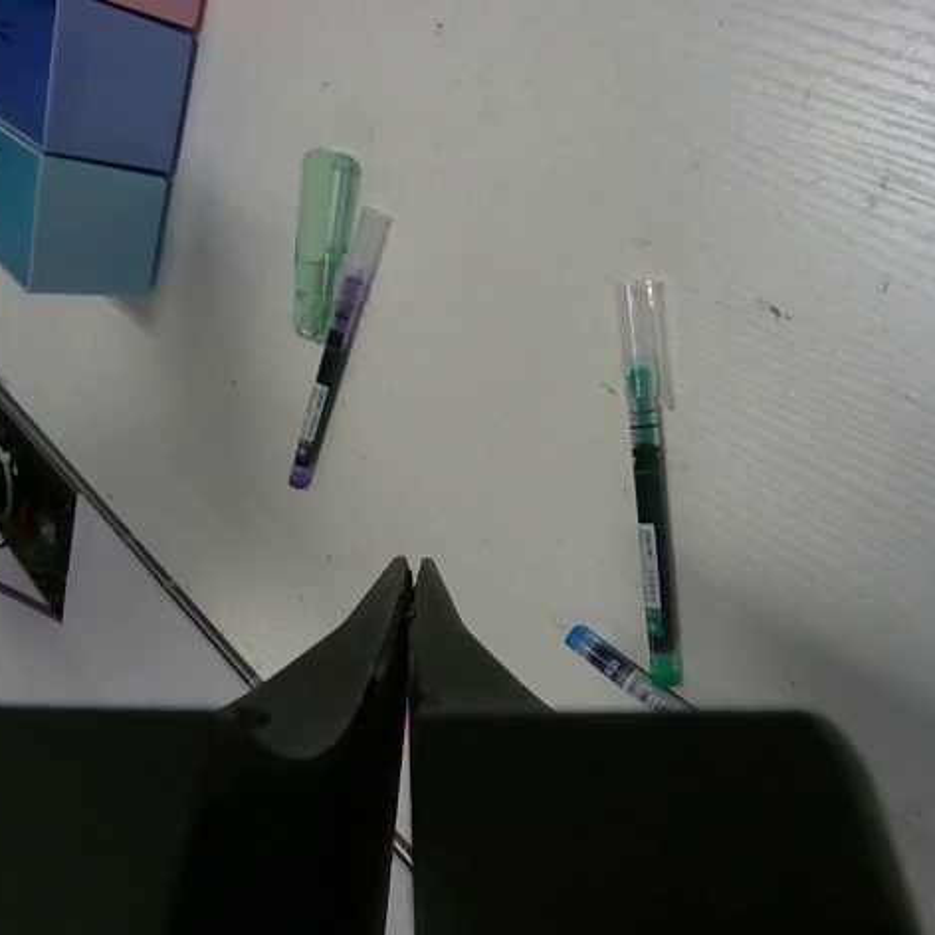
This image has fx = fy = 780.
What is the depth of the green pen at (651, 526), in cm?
27.3
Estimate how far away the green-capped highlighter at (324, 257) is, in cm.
34.5
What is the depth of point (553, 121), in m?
0.280
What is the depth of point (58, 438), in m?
0.581
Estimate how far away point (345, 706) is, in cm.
7.9
